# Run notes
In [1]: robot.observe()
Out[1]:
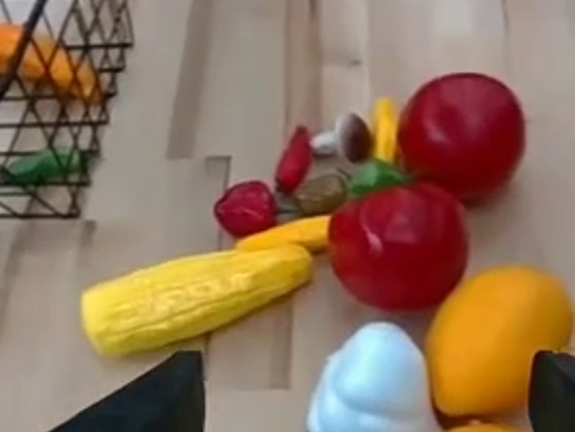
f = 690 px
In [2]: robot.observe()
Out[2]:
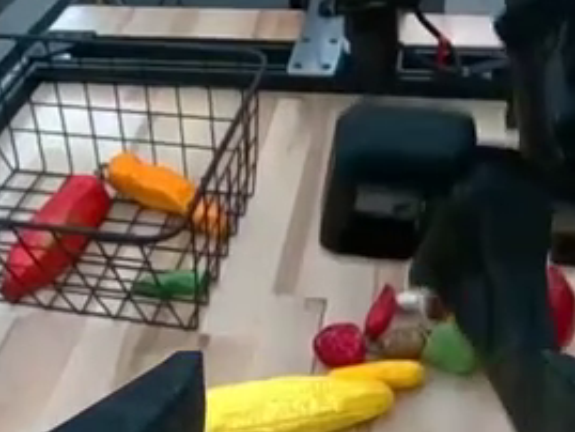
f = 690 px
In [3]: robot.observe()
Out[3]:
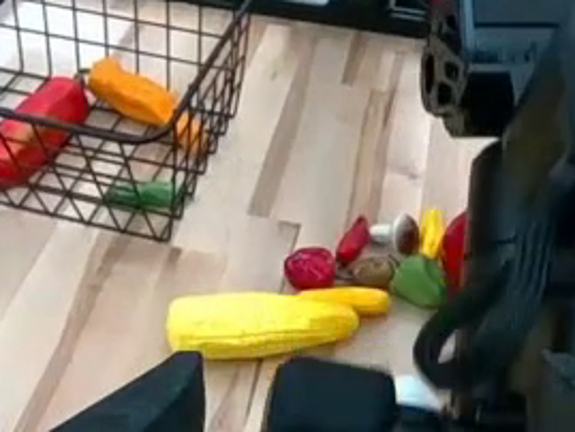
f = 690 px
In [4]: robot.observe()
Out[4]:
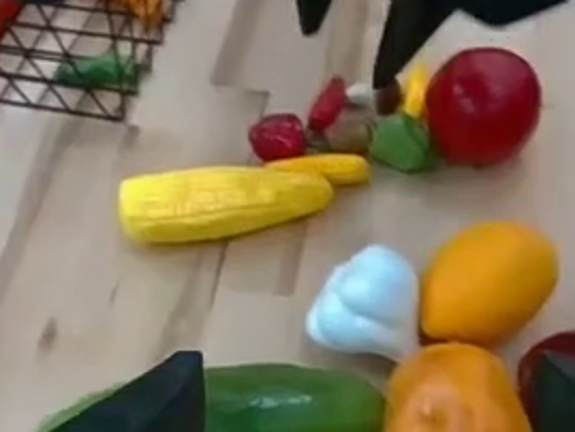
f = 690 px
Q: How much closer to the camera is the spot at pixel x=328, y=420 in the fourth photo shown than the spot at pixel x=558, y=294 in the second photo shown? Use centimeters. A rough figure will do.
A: 13 cm
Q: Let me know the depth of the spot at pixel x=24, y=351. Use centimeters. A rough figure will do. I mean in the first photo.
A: 38 cm
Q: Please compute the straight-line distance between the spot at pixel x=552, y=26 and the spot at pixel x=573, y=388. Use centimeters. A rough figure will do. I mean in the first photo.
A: 42 cm
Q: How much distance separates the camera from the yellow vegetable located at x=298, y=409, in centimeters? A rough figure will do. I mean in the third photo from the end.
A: 41 cm
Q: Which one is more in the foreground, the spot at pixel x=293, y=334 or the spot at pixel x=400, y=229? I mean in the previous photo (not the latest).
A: The spot at pixel x=293, y=334
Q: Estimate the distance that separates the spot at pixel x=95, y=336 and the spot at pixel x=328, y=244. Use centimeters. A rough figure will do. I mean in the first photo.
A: 12 cm
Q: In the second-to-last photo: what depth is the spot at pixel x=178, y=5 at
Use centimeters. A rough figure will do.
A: 73 cm
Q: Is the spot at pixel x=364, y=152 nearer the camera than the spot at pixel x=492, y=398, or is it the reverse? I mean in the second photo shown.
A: The spot at pixel x=364, y=152
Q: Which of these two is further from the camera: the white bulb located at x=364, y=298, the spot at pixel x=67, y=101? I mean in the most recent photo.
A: The spot at pixel x=67, y=101
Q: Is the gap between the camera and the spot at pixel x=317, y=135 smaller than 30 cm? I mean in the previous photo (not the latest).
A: Nope
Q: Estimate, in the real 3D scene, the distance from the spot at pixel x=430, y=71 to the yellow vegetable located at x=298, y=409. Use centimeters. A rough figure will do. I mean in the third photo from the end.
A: 42 cm
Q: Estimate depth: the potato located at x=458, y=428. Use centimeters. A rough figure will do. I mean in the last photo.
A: 28 cm
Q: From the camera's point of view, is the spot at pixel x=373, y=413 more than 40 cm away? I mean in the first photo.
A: Nope
